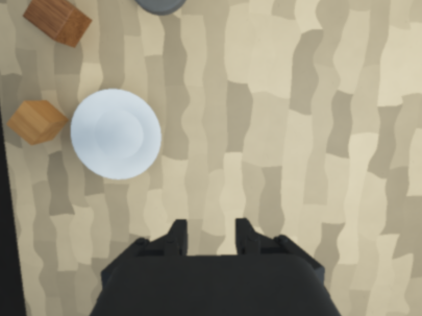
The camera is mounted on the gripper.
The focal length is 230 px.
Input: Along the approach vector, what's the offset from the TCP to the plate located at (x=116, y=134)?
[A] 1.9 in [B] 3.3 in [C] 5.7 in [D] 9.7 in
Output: D
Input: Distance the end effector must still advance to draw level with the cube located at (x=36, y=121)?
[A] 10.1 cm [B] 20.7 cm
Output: B
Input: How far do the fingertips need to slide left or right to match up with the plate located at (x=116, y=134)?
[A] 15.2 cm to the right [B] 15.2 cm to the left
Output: B
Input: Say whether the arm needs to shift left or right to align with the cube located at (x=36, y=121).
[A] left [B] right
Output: A
